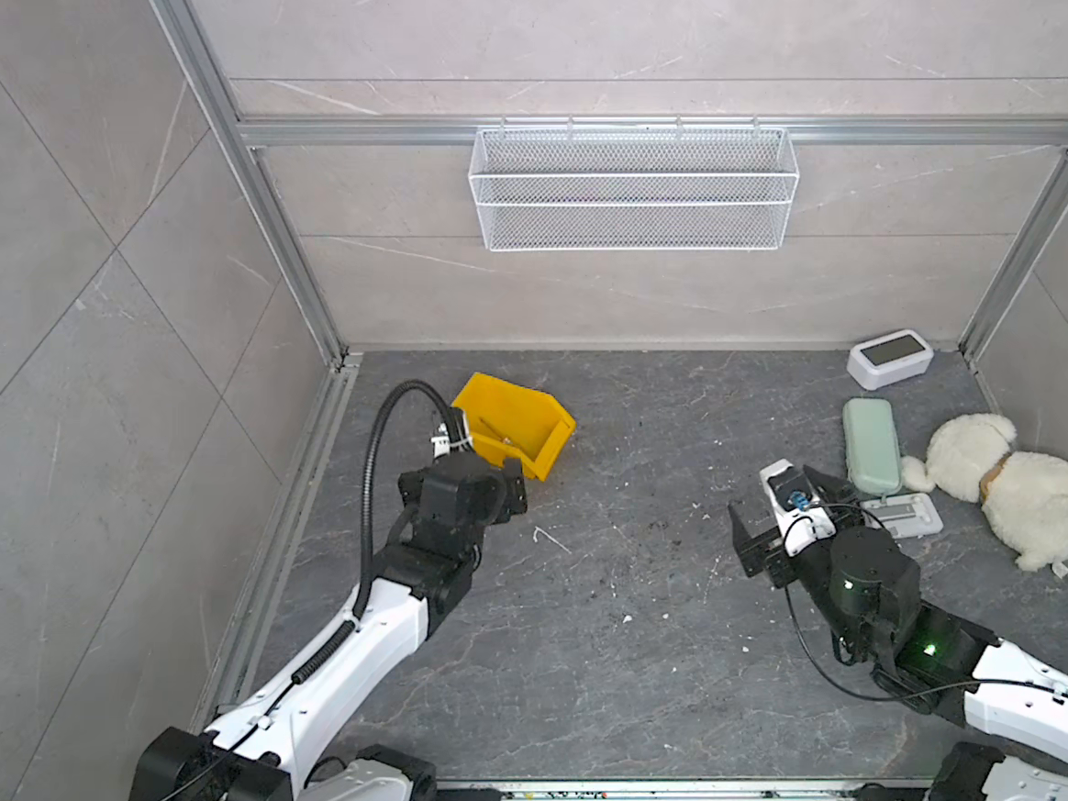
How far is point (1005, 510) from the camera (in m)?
0.947
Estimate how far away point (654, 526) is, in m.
0.998
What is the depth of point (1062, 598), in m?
0.935
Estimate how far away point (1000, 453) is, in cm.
97.1
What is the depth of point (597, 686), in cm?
85.0
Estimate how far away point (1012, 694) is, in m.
0.522
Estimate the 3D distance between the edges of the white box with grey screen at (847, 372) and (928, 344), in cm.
15.6
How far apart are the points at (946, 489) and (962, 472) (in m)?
0.041
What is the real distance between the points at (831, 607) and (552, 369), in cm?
71.3
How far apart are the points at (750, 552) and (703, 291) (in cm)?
60.3
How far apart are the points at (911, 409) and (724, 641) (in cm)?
54.4
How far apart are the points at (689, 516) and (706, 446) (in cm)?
13.7
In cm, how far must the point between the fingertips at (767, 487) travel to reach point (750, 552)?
9.9
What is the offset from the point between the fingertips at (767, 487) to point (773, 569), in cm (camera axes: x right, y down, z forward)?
-1.1, 7.4, -8.0
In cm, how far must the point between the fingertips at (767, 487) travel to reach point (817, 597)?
15.0
